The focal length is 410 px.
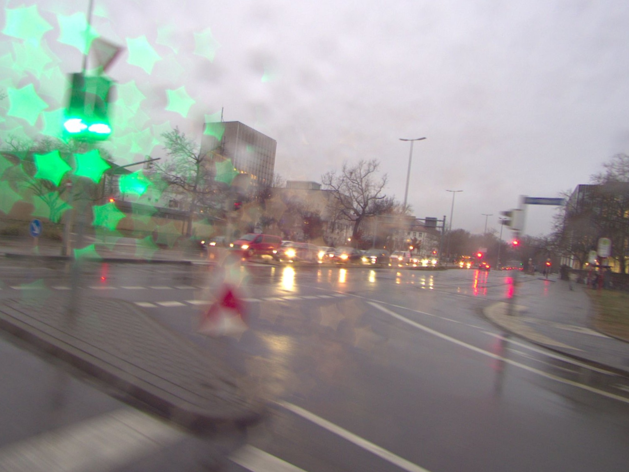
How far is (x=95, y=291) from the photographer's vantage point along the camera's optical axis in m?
7.84

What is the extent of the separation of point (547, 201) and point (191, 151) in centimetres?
4162

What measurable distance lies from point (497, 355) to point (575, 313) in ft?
29.9

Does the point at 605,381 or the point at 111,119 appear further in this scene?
the point at 605,381

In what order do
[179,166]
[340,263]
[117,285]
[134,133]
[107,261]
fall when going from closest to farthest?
[134,133] → [117,285] → [107,261] → [340,263] → [179,166]

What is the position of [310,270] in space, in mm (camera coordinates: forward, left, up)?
(25683, 278, -2128)

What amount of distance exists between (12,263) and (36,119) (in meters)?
9.61

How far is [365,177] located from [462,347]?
7292cm

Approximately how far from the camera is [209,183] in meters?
43.6

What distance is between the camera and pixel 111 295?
7.53 metres

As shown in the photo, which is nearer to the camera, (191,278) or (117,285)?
(191,278)

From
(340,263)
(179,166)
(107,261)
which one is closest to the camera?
(107,261)

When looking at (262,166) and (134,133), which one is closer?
(262,166)

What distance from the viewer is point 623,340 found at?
10527 mm

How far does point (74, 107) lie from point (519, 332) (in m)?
10.5

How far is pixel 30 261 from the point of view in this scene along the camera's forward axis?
41.5 feet

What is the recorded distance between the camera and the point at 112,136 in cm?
571

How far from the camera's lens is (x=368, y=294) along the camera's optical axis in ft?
43.4

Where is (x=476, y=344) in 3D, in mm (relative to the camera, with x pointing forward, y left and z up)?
(8406, -3250, -2108)

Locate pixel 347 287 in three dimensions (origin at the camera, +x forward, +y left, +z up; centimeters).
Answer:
(1468, -115, -179)

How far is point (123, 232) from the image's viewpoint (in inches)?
1696

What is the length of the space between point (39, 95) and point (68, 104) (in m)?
0.39

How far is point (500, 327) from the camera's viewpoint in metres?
10.8
